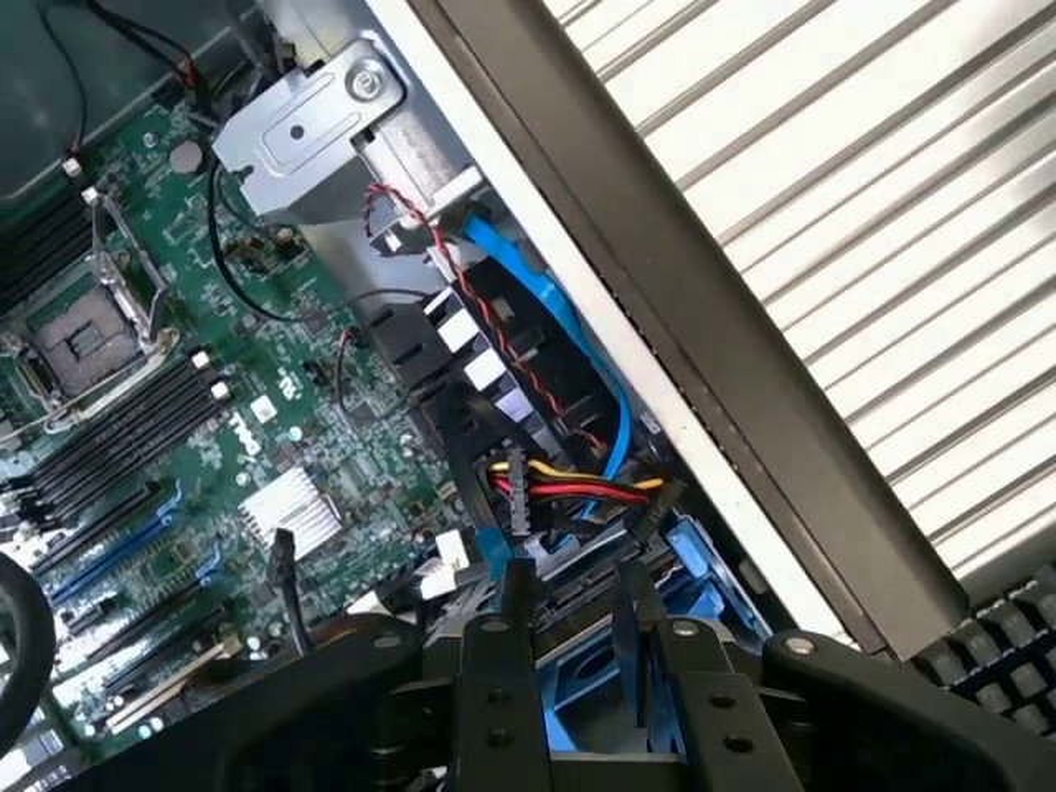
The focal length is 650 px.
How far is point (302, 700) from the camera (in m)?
0.087
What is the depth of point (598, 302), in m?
0.203
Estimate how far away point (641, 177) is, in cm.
20.2
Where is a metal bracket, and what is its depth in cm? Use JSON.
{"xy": [304, 124], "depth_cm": 28.4}
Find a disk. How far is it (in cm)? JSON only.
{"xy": [579, 695], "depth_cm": 24.1}
